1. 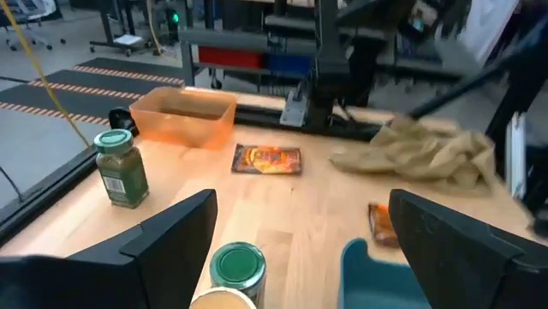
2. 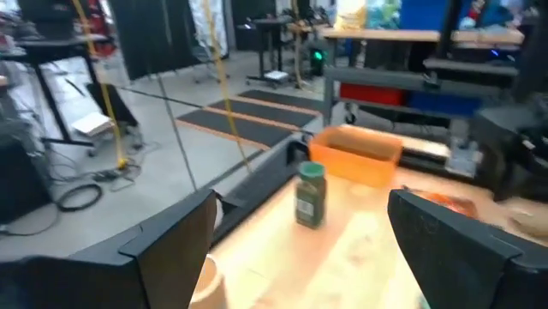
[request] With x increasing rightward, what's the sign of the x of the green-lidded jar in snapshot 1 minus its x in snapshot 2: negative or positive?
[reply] Negative.
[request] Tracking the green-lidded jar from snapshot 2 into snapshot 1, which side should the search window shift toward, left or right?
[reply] Left.
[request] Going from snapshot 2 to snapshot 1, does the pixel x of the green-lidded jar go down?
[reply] Yes.
